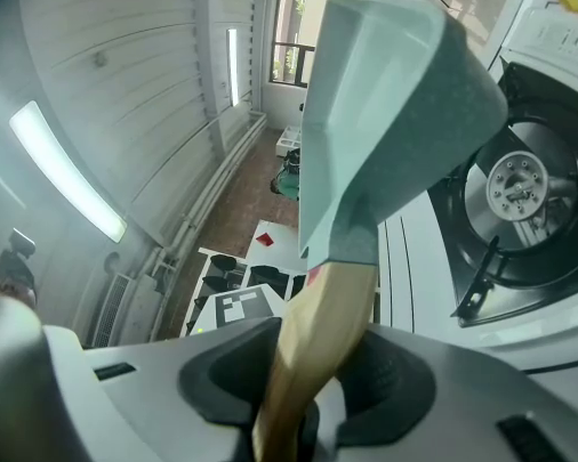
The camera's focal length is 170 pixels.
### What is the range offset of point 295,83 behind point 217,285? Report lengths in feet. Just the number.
5.9

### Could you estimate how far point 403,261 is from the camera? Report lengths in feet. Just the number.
1.2

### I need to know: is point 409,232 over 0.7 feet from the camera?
yes

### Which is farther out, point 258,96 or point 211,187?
point 258,96

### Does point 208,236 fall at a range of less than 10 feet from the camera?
yes

